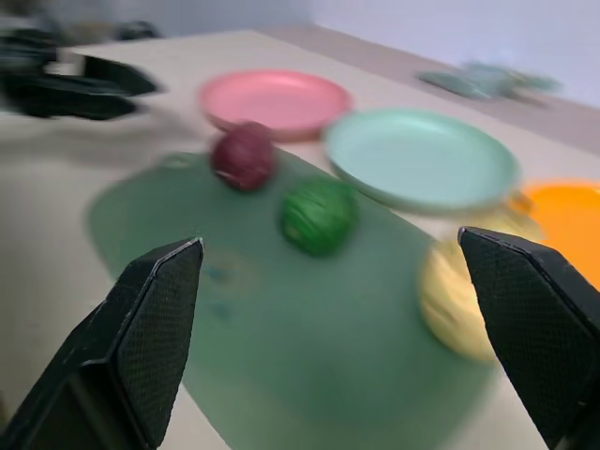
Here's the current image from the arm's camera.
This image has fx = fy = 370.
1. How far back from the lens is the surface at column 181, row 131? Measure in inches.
16 inches
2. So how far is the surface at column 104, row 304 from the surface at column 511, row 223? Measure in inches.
7 inches
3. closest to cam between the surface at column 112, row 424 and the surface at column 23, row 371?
the surface at column 112, row 424
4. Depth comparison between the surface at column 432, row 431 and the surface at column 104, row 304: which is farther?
the surface at column 432, row 431
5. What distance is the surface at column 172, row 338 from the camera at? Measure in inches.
3 inches
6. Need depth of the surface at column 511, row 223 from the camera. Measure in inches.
7 inches
